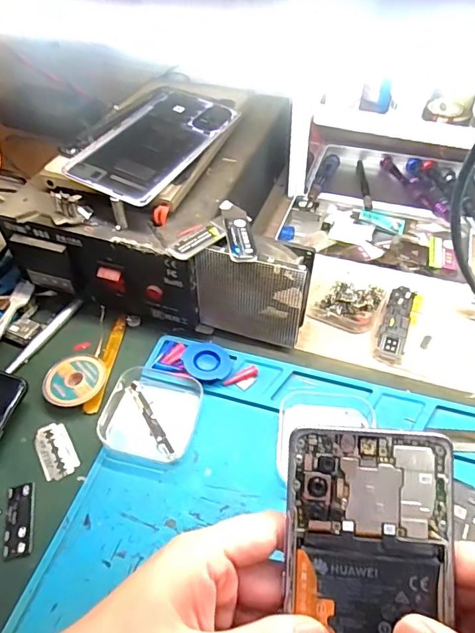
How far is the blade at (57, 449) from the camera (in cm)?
31.9
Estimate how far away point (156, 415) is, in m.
0.324
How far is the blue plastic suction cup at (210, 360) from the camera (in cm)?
35.0
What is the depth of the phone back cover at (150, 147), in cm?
36.6
